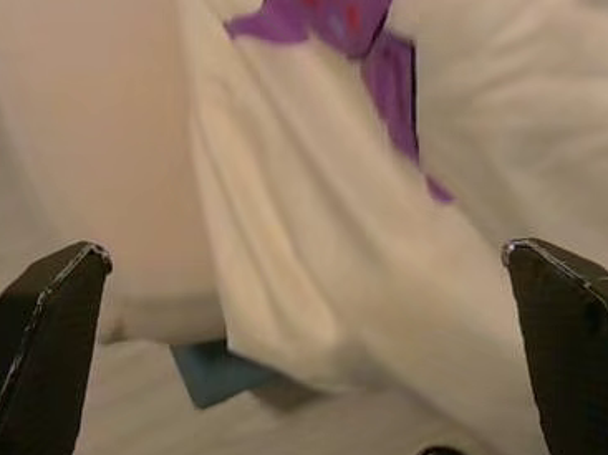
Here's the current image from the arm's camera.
Please tell me the depth of the spot at pixel (108, 43) as seen from the camera. (in m) Answer in JSON. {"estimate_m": 0.361}
How far is the spot at pixel (7, 411) from me, looking through this camera in m? Answer in JSON. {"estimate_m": 0.071}
Quick check: how far is the spot at pixel (368, 344) from the spot at pixel (17, 131) in m? Answer in JSON. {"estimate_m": 0.249}
Camera distance of the spot at pixel (17, 131) in m? Answer in JSON. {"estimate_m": 0.379}
Check if the spot at pixel (559, 164) is closer to camera than the spot at pixel (327, 204). Answer in JSON. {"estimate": true}
